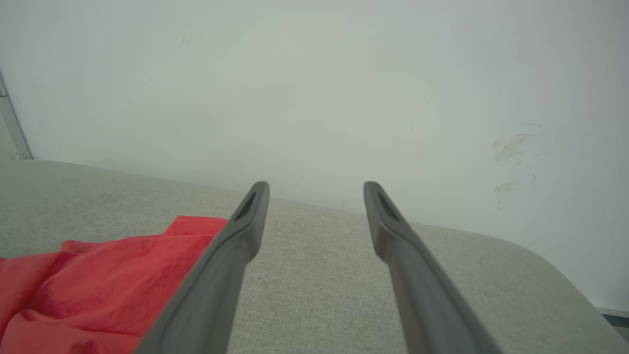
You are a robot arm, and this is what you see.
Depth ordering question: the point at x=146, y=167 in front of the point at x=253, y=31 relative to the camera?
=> no
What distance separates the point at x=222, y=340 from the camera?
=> From the viewpoint of this photo, the point at x=222, y=340 is 6.3cm away.
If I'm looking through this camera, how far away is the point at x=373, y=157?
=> From the lens, the point at x=373, y=157 is about 56.1cm away.
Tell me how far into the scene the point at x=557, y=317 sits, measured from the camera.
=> The point at x=557, y=317 lies at roughly 25.7cm from the camera.
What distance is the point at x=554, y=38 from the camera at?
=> In this image, the depth of the point at x=554, y=38 is roughly 41.4cm.
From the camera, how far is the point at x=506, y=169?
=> The point at x=506, y=169 lies at roughly 52.1cm from the camera.
